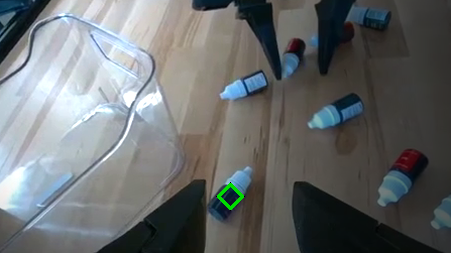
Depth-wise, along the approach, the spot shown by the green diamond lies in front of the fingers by 127 mm.
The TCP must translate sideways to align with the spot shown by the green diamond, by 7 mm left.
